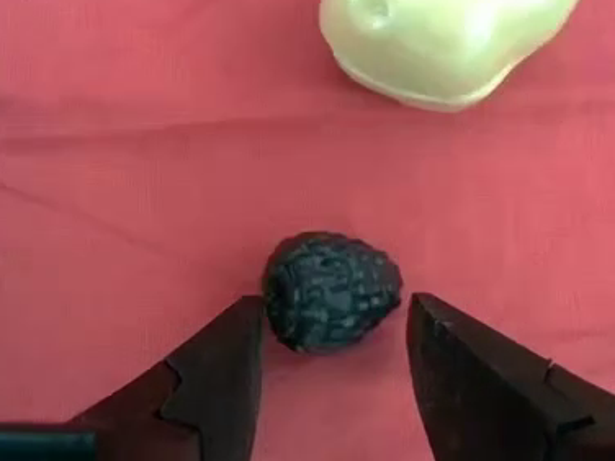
> 6cm: is the spot at pixel (103,38) farther than that from the camera?
Yes
> When you look at this photo, can you tell me which of the two, the spot at pixel (473,443) or the spot at pixel (249,22), is positioned farther away from the camera that took it?
spot at pixel (249,22)
> The spot at pixel (269,131) closer than 6cm to the lens?
No
> Give me the direct distance from the spot at pixel (103,38) to the spot at pixel (193,275). (in centimeters) Digits only.
5.6
> What's the camera depth reading for the spot at pixel (87,362), in centimeters? Digits only.
10.9
